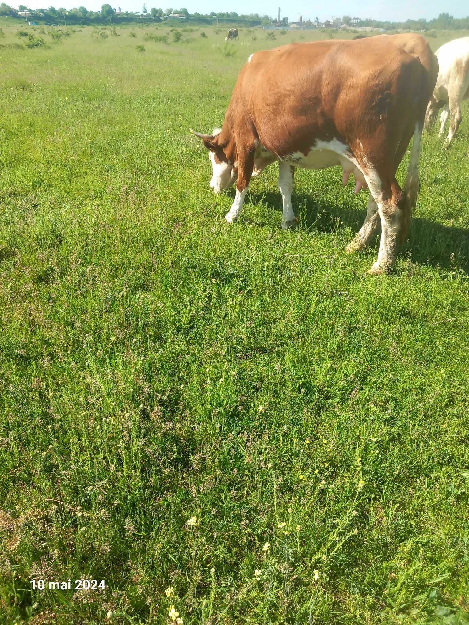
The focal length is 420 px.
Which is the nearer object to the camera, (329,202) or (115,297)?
(115,297)

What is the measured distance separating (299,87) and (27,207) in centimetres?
367

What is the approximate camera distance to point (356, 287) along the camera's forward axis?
169 inches

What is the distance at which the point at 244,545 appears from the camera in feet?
7.30

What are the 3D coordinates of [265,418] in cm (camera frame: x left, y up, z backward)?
(-21, -73, -292)

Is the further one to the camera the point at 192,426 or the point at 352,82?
the point at 352,82

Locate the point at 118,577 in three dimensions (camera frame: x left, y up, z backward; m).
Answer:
(0.57, -1.29, -2.06)

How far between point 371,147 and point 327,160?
0.89 meters

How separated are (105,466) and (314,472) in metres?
1.25

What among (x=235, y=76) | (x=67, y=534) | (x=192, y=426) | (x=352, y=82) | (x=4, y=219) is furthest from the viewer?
(x=235, y=76)

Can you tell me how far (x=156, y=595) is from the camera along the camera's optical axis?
6.57 ft

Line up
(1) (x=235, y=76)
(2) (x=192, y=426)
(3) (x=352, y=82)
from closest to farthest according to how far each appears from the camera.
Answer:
(2) (x=192, y=426)
(3) (x=352, y=82)
(1) (x=235, y=76)

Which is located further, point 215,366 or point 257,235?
point 257,235

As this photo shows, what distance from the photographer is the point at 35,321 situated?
3.57 m

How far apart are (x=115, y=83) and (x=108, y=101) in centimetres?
303

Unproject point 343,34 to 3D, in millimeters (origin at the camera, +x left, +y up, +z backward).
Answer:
(-11527, 29426, -44656)

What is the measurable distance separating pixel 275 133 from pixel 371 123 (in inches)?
52.2

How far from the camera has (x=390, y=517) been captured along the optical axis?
7.75ft

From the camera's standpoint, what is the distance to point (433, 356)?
3.58m

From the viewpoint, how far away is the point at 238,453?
8.70 ft

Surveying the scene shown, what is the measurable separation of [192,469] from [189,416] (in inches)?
16.5

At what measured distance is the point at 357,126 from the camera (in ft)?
13.9

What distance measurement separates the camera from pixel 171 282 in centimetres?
428
